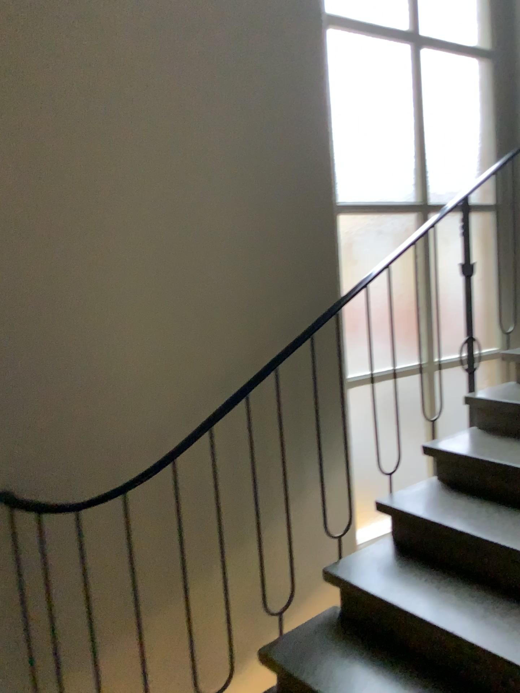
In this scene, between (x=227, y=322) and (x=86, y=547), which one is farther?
(x=227, y=322)

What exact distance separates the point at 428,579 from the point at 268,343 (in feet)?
3.43

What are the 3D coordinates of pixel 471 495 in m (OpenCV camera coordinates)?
(0.85, 0.63, 2.29)

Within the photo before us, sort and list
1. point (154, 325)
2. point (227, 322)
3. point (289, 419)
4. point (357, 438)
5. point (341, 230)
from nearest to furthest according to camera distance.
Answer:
point (154, 325), point (227, 322), point (289, 419), point (341, 230), point (357, 438)

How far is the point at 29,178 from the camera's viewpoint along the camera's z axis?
5.97ft

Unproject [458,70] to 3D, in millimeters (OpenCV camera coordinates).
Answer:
(1132, -1529, 3258)

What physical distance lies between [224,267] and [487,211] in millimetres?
1804

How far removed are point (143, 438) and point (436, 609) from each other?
3.69 ft

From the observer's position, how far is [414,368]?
2973 mm

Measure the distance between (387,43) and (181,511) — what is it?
2474 millimetres

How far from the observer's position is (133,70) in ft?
6.53

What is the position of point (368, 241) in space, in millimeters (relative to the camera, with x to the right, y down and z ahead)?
(560, -501, 2926)

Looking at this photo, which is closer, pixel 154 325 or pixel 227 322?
pixel 154 325

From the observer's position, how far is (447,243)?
316 centimetres

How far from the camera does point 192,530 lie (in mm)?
2221

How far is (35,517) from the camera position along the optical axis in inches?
74.2

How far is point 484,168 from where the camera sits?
3.43 meters

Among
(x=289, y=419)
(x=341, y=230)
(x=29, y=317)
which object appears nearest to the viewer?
(x=29, y=317)

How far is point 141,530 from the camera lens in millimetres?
2078

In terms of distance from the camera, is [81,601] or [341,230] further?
[341,230]

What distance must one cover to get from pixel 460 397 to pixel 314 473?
2.65 ft

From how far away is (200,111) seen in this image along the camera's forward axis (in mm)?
2137

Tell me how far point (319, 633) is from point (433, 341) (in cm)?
168
